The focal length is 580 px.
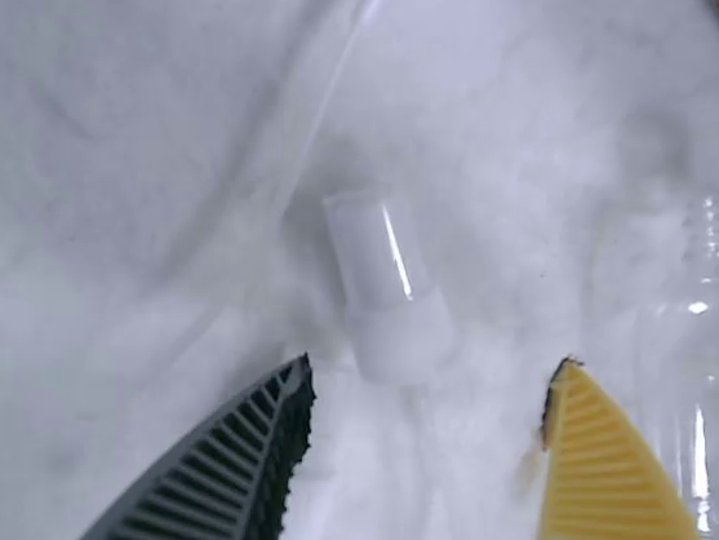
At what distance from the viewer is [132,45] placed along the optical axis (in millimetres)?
124

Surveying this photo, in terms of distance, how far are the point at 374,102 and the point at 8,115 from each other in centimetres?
7.8

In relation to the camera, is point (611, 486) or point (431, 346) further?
point (431, 346)

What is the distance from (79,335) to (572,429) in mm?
107

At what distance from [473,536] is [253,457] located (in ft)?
0.272

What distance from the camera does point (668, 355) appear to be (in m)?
0.152

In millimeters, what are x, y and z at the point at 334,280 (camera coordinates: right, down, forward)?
(-6, 3, 138)

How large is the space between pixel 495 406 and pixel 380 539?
0.046 meters

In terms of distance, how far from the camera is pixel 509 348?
14.6cm

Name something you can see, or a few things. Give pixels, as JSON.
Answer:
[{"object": "clear bottle", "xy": [715, 310]}]

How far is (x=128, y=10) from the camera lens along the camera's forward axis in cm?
12.3

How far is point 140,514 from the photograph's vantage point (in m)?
0.085

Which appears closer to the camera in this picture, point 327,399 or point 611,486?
point 611,486

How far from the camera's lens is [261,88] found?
0.421ft

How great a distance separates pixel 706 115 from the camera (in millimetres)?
143

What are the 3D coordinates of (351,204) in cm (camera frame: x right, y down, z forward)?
(-0.2, -1.5, 13.4)

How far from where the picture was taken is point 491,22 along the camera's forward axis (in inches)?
5.21
